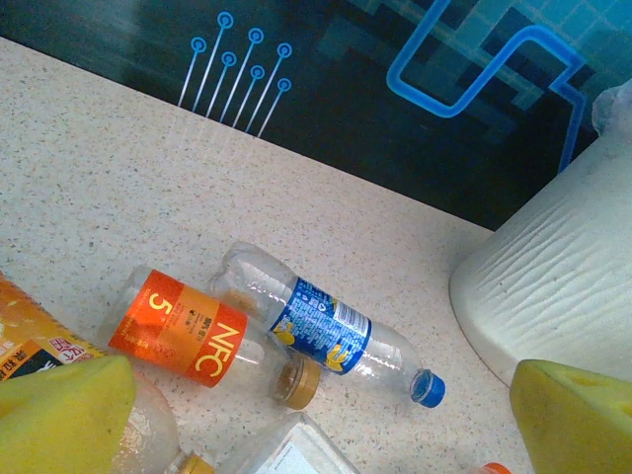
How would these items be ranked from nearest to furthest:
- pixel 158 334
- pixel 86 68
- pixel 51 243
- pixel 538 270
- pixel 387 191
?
pixel 158 334, pixel 51 243, pixel 538 270, pixel 86 68, pixel 387 191

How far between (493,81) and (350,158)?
21.9 centimetres

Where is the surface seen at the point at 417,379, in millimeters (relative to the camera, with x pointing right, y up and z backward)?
(94, -132, -354)

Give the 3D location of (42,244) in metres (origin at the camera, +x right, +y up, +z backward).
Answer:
(-0.213, -0.006, -0.297)

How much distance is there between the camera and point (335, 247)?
1.549ft

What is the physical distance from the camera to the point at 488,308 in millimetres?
467

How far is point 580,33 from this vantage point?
0.477 meters

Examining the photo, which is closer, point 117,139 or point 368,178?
point 117,139

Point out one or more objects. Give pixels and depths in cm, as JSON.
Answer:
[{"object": "bin", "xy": [563, 267], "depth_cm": 36.3}]

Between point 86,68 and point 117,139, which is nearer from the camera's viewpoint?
point 117,139

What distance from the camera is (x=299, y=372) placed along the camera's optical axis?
292 mm

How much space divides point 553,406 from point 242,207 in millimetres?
387

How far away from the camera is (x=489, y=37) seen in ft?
1.543

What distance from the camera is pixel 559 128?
1.907 ft

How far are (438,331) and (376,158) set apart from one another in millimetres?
270

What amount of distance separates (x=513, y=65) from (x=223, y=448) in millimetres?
546

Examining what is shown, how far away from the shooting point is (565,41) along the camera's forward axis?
1.588 feet

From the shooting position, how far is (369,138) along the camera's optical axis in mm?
562
